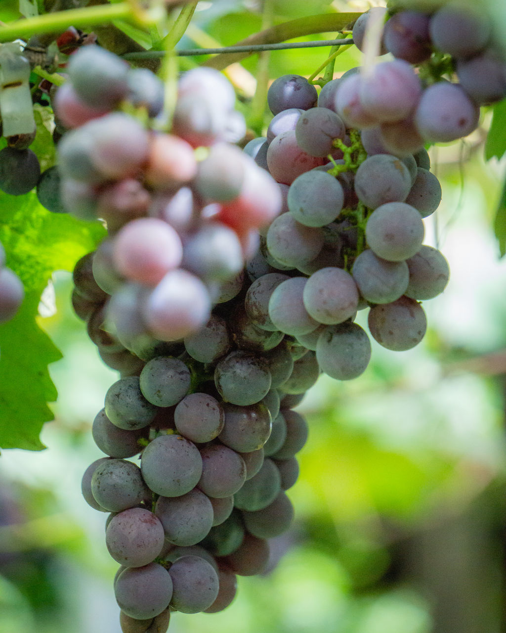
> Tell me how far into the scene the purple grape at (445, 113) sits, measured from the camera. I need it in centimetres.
about 25.1 centimeters
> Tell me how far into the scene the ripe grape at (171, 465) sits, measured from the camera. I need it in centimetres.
about 30.6 centimeters
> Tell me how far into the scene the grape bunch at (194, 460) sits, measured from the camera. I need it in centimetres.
about 31.0 centimeters
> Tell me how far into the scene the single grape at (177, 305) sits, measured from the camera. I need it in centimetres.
about 24.4 centimeters
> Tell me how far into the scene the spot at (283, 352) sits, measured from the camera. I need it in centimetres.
about 33.2 centimeters
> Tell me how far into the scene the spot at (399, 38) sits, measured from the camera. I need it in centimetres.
about 26.2 centimeters
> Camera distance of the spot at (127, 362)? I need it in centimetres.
about 34.6 centimeters
